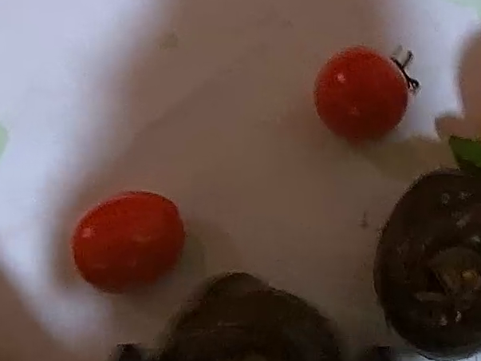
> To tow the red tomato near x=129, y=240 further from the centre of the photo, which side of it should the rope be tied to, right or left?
Left
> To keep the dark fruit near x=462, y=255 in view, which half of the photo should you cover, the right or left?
Left
